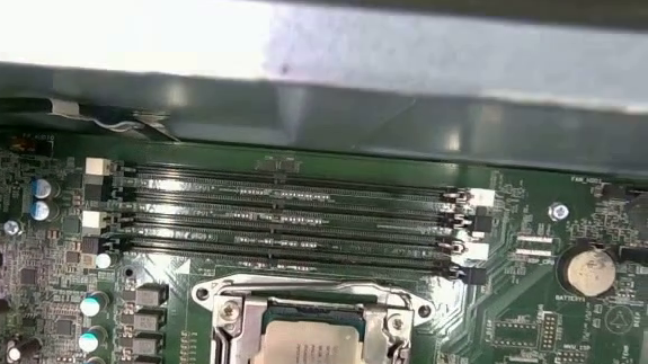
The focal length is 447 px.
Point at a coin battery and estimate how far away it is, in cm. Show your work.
Position in the image: (586, 271)
Endpoints: (565, 273), (616, 273)
Size in the image = 616 - 565 = 51 px
Real size ≈ 2.2 cm
Distance from the camera = focal length · real size / size in the image = 447 · 2.2 / 51 = 19.3 cm
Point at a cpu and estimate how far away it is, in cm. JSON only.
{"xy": [296, 350], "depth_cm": 18.5}
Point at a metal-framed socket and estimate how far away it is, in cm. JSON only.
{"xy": [222, 338], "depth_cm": 18.8}
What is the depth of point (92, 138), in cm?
18.8
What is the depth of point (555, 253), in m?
0.191
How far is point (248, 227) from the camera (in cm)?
18.9
